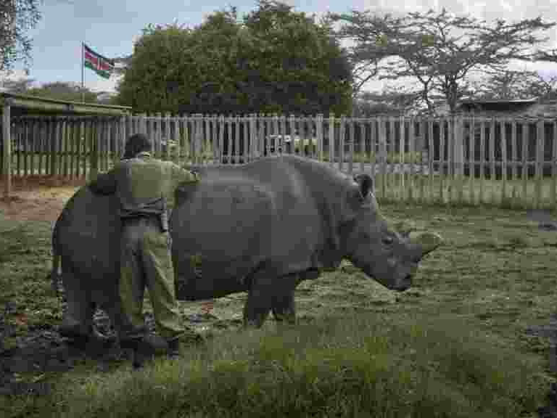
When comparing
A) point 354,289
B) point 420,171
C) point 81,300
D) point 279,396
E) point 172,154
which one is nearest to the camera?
point 279,396

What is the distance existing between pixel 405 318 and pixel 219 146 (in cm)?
1540

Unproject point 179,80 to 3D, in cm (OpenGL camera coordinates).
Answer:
(-398, 515, -3433)

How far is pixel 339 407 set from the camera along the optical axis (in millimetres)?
4448

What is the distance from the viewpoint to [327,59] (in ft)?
118

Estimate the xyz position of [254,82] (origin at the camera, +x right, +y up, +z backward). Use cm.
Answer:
(-99, 518, -3488)

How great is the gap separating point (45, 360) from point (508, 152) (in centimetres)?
2366

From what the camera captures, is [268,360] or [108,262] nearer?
[268,360]

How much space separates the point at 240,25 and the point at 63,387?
3293 cm

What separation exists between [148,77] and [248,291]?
28737 millimetres

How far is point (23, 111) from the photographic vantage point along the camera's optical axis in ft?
81.4

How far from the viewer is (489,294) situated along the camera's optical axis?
29.4ft

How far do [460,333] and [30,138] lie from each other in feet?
71.1

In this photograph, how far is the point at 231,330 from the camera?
246 inches

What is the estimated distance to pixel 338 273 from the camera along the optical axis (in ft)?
34.0

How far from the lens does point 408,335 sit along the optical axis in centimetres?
546

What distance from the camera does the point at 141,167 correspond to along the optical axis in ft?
19.5

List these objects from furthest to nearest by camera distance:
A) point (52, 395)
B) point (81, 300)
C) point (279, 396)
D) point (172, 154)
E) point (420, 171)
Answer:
point (172, 154) → point (420, 171) → point (81, 300) → point (52, 395) → point (279, 396)

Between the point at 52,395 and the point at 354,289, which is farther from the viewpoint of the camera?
the point at 354,289

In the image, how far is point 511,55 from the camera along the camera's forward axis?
50.0 metres

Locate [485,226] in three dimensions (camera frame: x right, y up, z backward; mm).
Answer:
(3642, -300, -14982)

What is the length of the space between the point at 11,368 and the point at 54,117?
1942cm

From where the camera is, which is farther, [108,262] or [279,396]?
[108,262]
